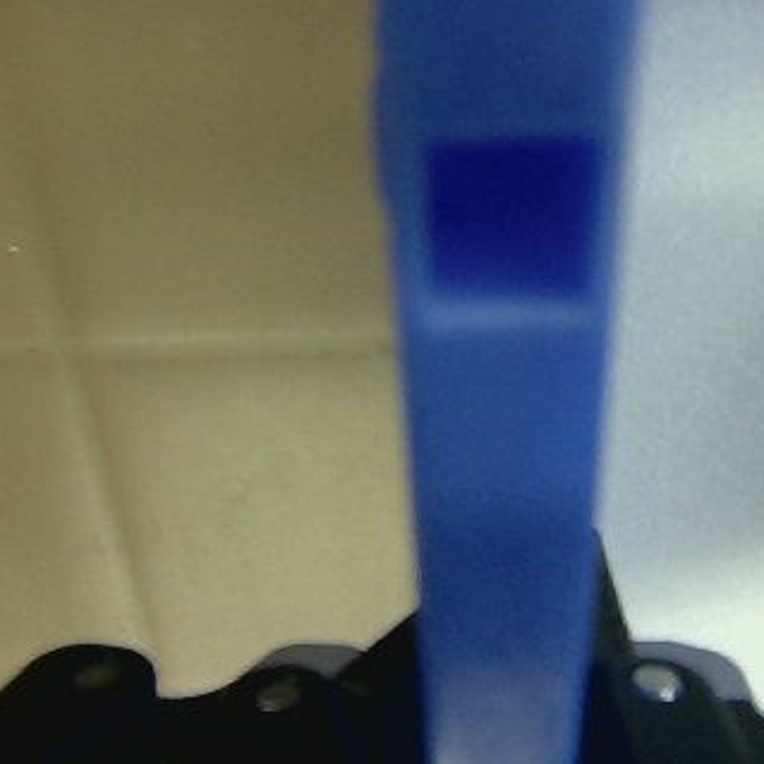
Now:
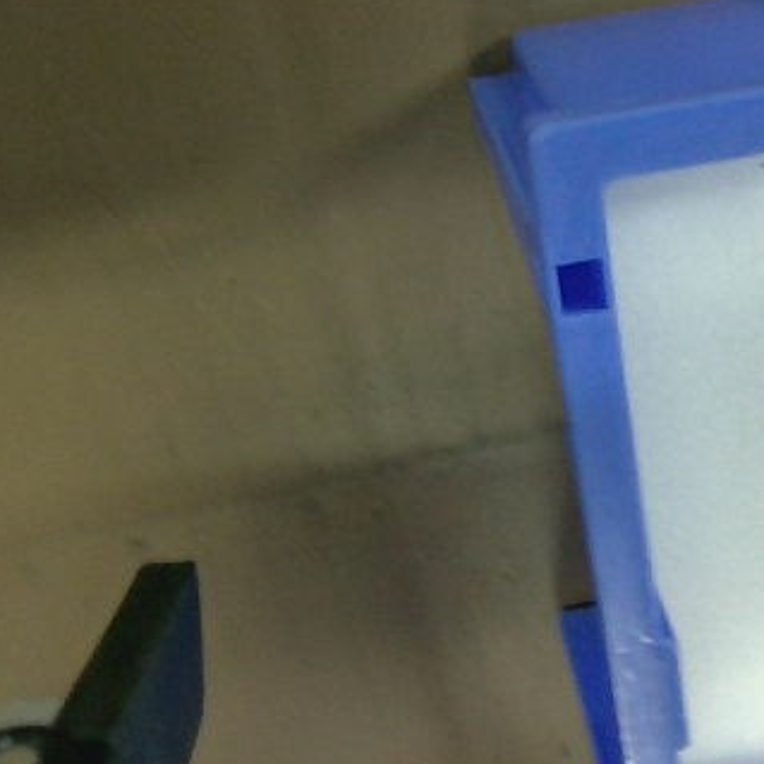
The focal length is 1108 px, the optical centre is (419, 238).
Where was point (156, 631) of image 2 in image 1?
on the gripper
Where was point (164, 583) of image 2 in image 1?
on the gripper
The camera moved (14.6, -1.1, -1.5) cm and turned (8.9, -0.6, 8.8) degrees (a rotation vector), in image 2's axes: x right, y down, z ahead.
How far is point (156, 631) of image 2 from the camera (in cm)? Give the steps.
Match in image 1: it moves with the camera, so can't triangulate
Estimated depth ≈ 12.5 cm
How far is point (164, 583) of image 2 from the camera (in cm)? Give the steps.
Match in image 1: it moves with the camera, so can't triangulate
Estimated depth ≈ 13.5 cm
